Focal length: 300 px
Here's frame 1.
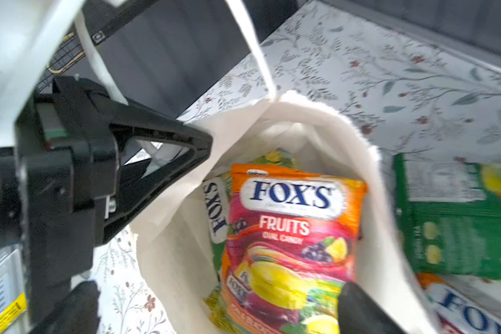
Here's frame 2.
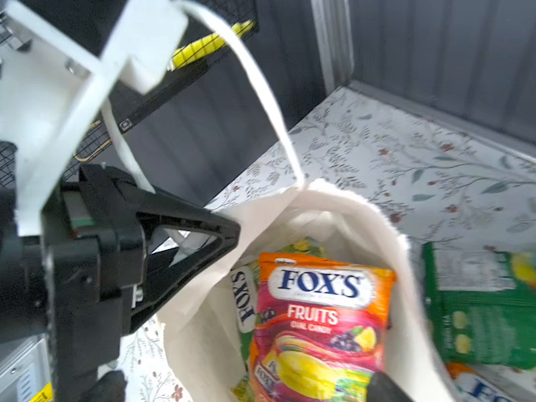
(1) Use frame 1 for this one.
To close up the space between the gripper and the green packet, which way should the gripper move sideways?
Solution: right
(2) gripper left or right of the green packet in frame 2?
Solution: left
